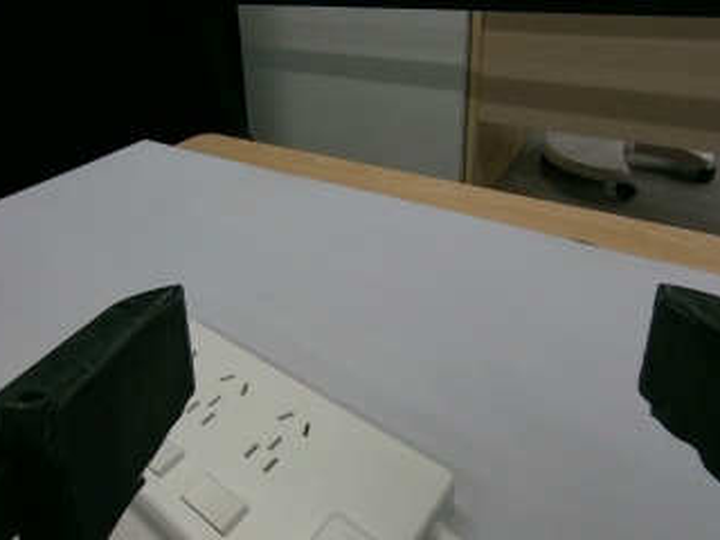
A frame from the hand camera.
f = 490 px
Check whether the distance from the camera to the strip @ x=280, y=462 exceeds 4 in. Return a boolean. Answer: True
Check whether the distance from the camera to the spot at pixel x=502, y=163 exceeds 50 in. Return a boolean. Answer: True
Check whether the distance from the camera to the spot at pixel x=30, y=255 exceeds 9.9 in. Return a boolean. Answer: True
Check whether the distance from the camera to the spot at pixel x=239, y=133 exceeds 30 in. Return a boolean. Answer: True
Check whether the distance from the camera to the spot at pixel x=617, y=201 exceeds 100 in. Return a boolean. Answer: False
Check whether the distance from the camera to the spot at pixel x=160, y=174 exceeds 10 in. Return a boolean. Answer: True
